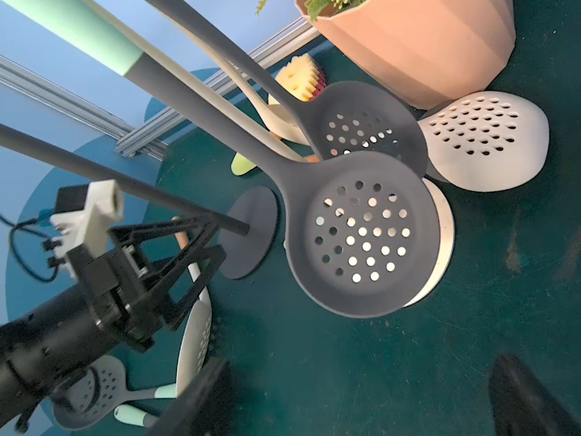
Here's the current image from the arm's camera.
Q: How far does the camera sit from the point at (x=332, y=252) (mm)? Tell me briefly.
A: From the lens, the point at (x=332, y=252) is about 244 mm away.
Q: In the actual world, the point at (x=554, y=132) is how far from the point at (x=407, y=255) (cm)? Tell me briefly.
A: From the point at (x=554, y=132) to the point at (x=407, y=255) it is 20.5 cm.
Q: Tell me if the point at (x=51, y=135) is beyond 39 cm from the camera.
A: yes
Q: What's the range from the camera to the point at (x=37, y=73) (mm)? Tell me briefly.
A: The z-distance from the camera to the point at (x=37, y=73) is 833 mm.
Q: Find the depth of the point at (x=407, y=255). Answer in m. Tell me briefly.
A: From the viewpoint of this photo, the point at (x=407, y=255) is 0.233 m away.
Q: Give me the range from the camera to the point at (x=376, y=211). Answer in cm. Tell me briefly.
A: In this image, the depth of the point at (x=376, y=211) is roughly 23.9 cm.
